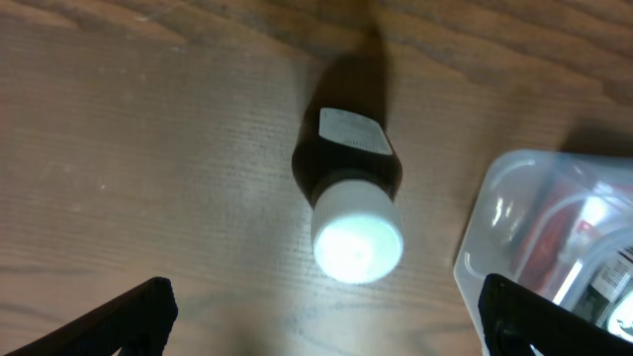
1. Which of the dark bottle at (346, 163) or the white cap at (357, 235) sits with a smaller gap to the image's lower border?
the white cap
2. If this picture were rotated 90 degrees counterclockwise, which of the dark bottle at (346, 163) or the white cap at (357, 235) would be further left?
the dark bottle
